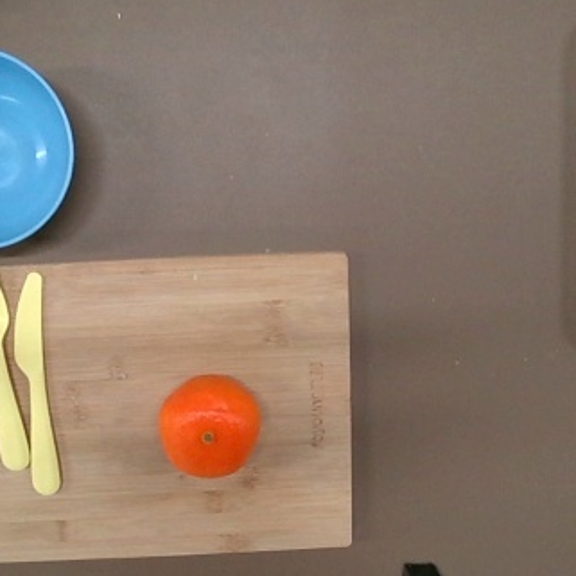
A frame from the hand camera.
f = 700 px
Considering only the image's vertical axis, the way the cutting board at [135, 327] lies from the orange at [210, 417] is up.
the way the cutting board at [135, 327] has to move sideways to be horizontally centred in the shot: right.
